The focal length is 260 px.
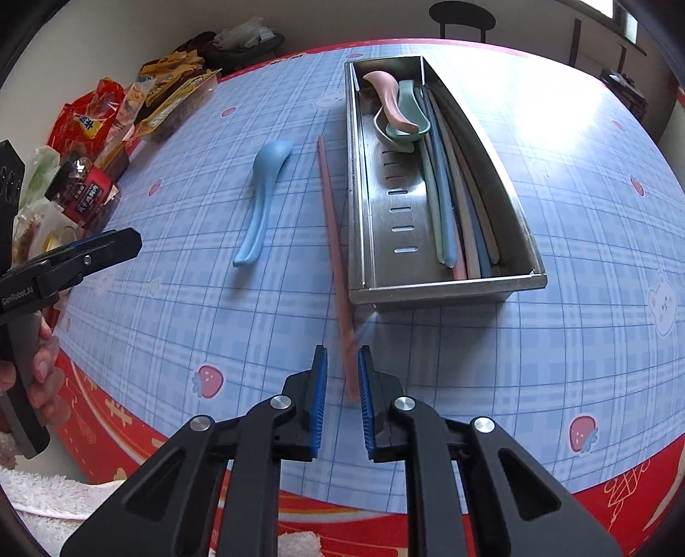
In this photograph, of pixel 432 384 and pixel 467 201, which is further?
pixel 467 201

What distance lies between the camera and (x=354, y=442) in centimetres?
12.8

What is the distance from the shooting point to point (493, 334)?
132 millimetres

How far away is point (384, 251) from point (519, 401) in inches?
4.96

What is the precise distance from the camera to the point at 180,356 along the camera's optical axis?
17.4 cm

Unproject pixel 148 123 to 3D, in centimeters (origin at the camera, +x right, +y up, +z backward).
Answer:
(-35.6, 30.0, -31.8)

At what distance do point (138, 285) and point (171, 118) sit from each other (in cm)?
32.2

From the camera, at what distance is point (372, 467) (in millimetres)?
120

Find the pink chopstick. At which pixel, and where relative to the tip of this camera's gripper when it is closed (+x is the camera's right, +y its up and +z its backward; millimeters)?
(332, 223), offset (-7, 79, -50)

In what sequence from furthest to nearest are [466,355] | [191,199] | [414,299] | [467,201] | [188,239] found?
[191,199] → [188,239] → [467,201] → [466,355] → [414,299]

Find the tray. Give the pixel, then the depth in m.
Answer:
[450,287], 0.108 m

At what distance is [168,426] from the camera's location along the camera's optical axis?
0.153 m

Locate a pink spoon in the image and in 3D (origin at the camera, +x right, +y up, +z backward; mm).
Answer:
(390,101), at (45, 166, -193)

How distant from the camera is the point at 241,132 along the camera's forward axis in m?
0.272

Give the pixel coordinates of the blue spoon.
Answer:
(263, 193)

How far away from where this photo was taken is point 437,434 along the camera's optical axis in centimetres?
6.4

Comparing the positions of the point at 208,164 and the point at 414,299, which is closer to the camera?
the point at 414,299

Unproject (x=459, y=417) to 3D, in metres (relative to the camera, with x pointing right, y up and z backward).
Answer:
(0.065, -0.072, -0.120)

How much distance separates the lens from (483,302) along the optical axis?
138 millimetres

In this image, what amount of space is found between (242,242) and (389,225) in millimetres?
108

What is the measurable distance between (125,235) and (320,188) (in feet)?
0.488
